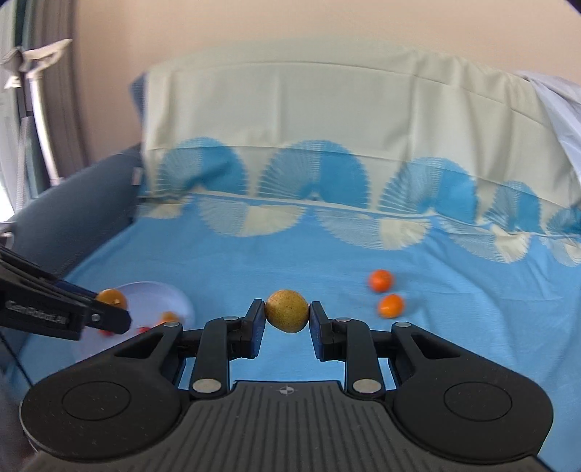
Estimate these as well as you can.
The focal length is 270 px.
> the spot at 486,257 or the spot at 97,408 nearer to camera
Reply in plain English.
The spot at 97,408 is nearer the lens.
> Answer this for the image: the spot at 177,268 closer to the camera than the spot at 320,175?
yes
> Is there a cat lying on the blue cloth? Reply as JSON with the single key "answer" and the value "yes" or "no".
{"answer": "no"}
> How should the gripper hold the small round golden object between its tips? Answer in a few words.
Gently, without squeezing hard.
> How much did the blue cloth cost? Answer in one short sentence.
I can't tell the cloth's price from the photo.
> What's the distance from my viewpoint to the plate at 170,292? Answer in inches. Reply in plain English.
15.4 inches.
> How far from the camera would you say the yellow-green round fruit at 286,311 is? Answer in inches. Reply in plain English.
The depth is 5.0 inches.
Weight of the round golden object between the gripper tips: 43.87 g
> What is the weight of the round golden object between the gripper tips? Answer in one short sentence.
It weighs 43.87 g.
